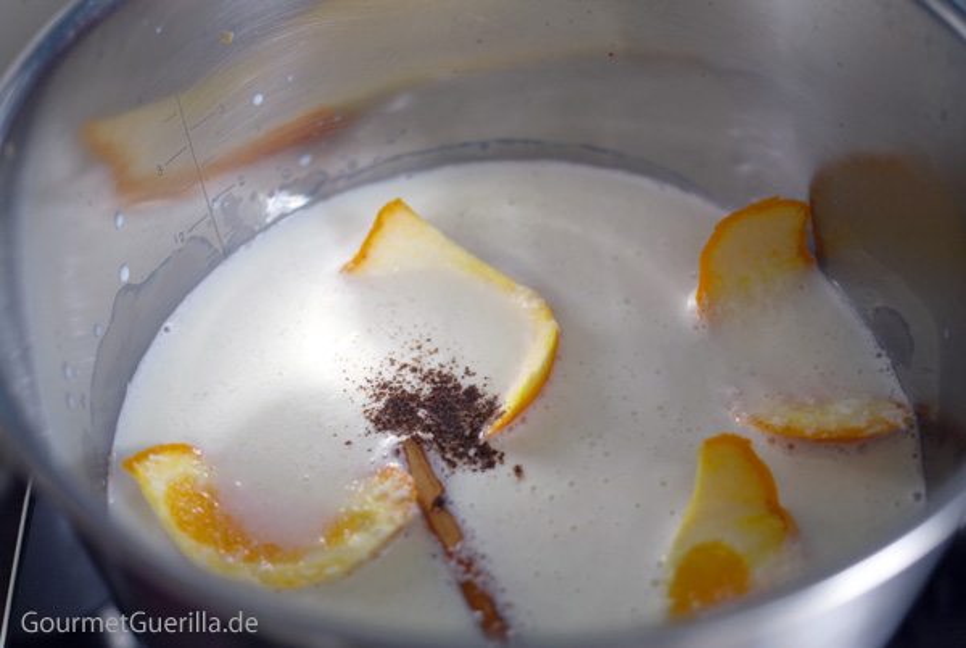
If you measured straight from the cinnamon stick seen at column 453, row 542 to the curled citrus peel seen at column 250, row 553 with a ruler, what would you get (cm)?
4.1 cm
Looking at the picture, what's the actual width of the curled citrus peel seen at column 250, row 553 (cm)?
2.8 cm
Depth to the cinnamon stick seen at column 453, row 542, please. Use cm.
31.2 cm
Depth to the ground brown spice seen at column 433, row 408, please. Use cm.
33.6 cm
